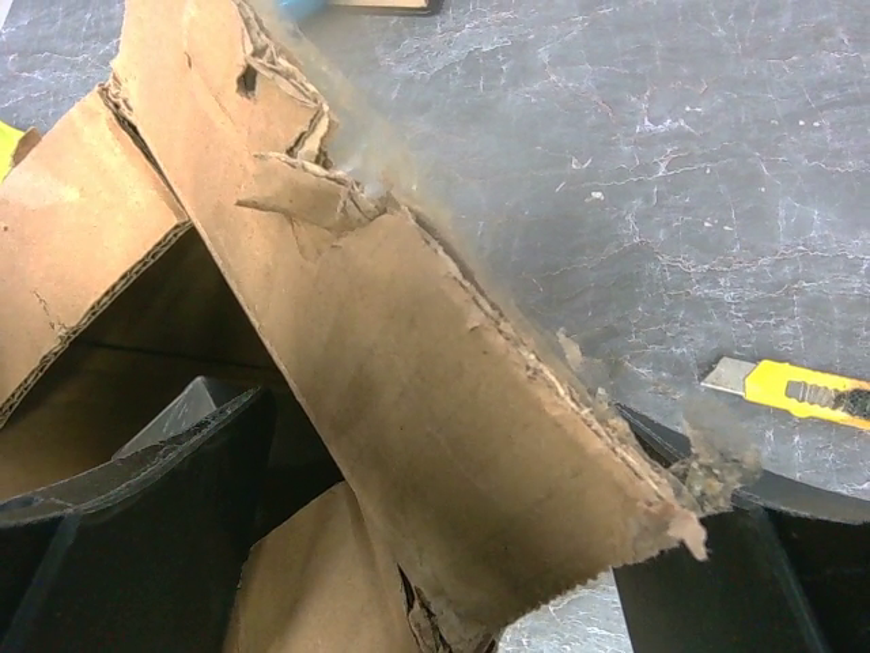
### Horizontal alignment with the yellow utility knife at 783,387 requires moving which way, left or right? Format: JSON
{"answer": "right"}

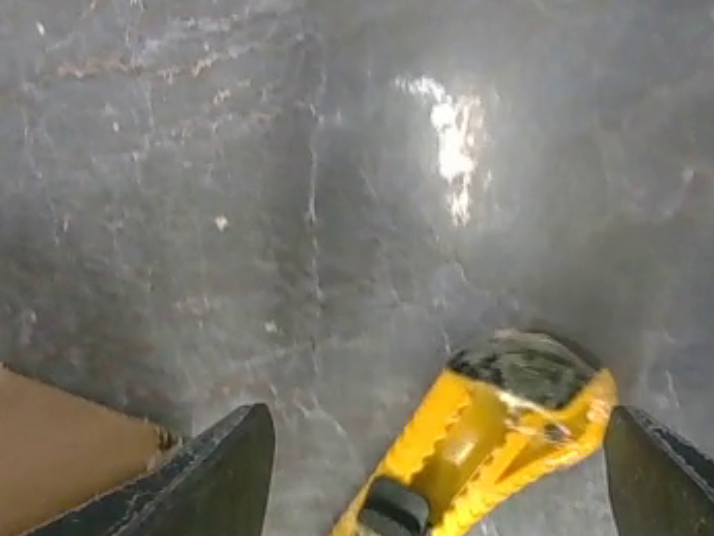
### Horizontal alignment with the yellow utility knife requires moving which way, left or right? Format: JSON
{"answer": "right"}

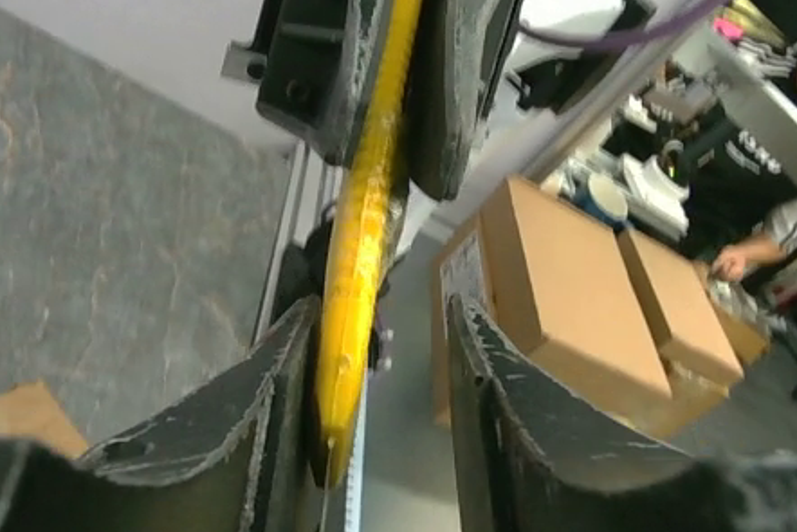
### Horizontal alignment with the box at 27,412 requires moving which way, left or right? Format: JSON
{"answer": "left"}

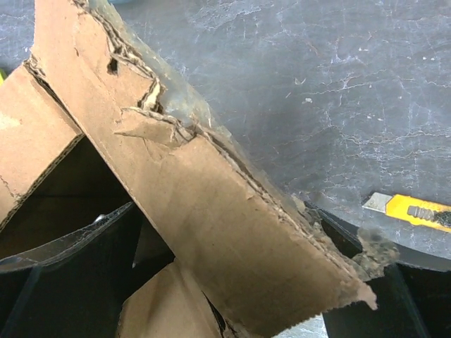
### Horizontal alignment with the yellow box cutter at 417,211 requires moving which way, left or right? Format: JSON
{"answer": "right"}

